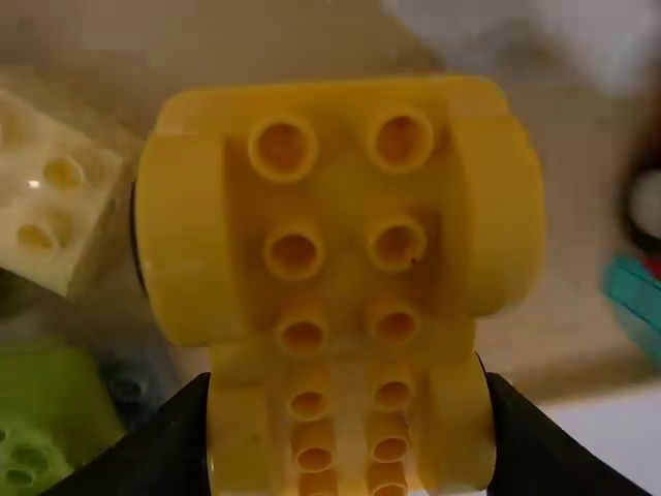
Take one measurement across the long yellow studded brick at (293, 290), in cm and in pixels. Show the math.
Real size: about 5.7 cm
Edge pixels: (150, 297), (532, 280)
Apparent size = sqrt((532 - 150)^2 + (297 - 280)^2) = 382 px
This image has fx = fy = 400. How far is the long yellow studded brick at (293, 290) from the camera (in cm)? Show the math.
Distance from the camera = focal length * real size / apparent size = 400 * 5.7 / 382 = 6.0 cm
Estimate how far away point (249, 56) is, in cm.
9.5
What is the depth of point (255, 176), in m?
0.061
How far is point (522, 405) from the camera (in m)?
0.076
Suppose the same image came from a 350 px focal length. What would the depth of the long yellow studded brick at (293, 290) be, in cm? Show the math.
Distance from the camera = focal length * real size / apparent size = 350 * 5.7 / 382 = 5.2 cm
